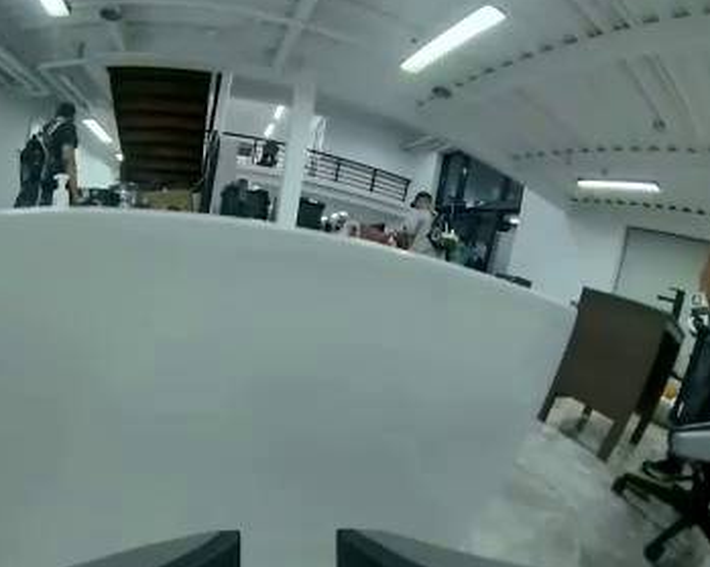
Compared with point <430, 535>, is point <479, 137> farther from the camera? Yes
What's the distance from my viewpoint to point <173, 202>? Around 3.0 m
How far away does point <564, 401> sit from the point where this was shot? Around 1.5 m
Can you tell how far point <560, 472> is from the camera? Around 1.0 m
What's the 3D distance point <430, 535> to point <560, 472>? Around 0.9 m
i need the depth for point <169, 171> Around 4.4 m
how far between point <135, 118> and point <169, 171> Around 1.0 m
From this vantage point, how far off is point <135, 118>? Around 3.6 m
